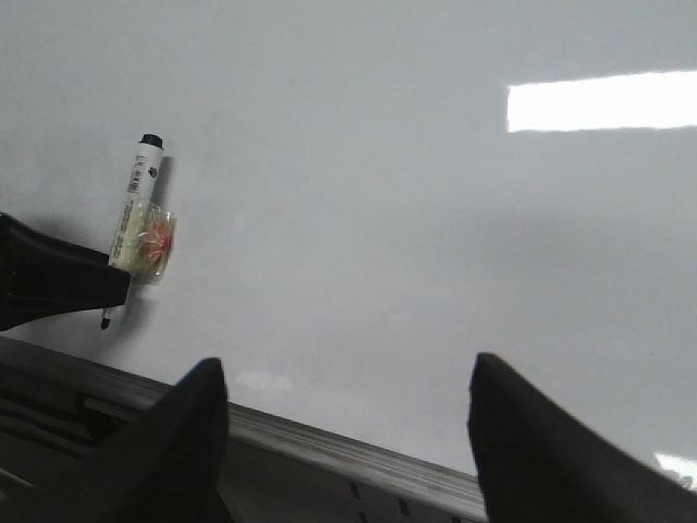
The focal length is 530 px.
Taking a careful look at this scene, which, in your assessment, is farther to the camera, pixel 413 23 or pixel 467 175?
pixel 413 23

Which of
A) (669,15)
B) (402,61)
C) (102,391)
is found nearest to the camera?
(669,15)

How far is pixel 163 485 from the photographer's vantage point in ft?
0.258

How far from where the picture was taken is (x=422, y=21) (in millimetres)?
318

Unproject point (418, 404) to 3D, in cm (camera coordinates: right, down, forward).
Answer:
(3.4, 8.0, 27.8)

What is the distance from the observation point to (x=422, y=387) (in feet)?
0.914

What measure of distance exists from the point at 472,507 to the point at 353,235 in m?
0.152

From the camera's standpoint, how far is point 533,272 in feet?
0.877

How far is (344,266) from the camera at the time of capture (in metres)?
0.308

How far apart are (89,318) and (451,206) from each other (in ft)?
0.873

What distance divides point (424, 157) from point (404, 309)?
0.284ft

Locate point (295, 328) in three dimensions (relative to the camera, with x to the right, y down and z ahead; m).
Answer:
(-0.034, 0.046, 0.314)

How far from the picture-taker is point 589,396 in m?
0.248

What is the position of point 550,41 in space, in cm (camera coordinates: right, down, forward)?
(10.5, -11.1, 28.6)

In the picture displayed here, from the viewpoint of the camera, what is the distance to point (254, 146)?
350 millimetres

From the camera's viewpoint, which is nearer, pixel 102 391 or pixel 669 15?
pixel 669 15

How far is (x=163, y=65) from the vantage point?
39.4cm

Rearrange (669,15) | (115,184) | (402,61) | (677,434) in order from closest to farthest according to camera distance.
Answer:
1. (677,434)
2. (669,15)
3. (402,61)
4. (115,184)

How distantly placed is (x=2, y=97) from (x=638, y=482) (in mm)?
545

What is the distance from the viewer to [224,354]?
33.0 centimetres

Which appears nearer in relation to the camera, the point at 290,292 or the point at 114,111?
the point at 290,292

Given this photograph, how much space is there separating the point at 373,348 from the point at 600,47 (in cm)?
19.6

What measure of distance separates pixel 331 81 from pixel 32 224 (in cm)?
26.5
